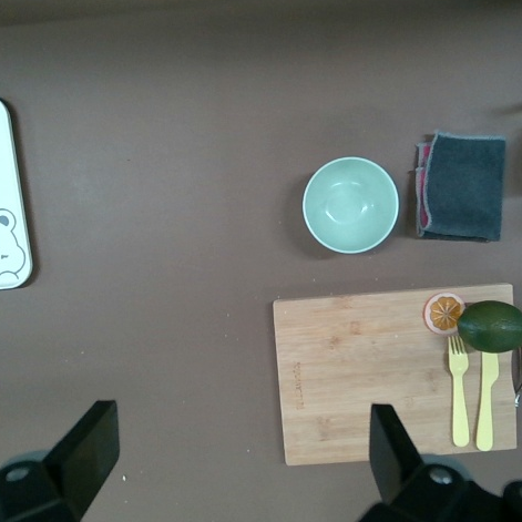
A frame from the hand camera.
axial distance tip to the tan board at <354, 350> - 41.3 centimetres
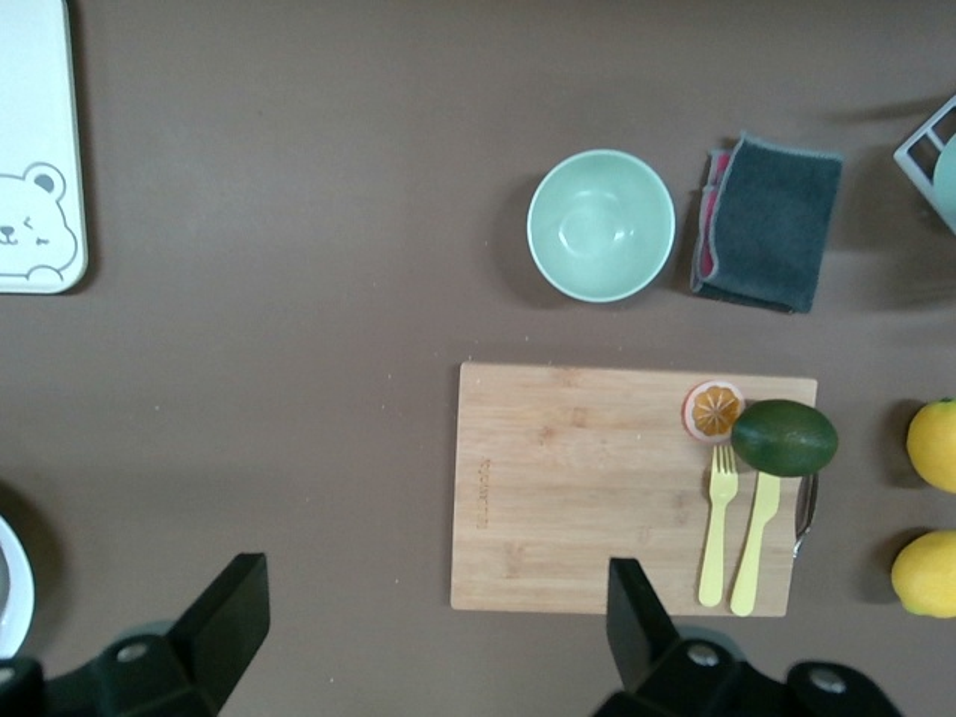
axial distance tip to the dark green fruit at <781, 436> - 30.5 centimetres
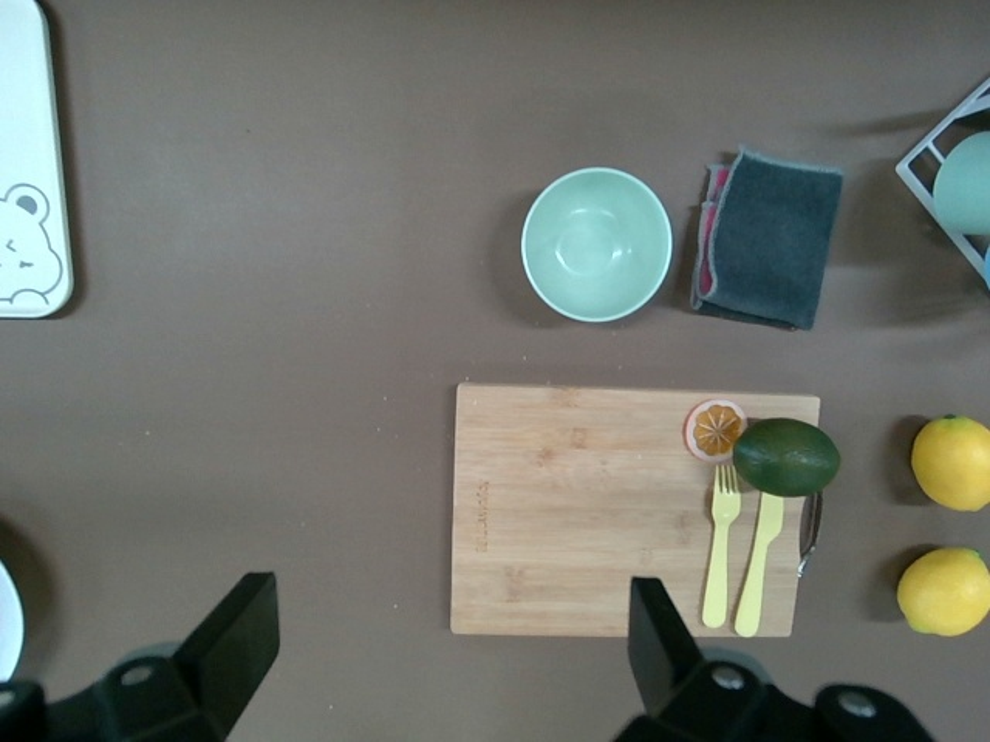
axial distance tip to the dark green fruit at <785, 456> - 31.4 centimetres
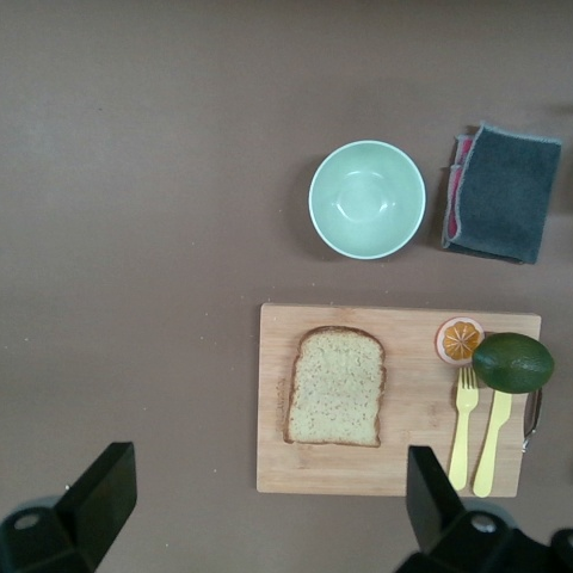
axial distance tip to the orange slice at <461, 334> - 36.6 centimetres
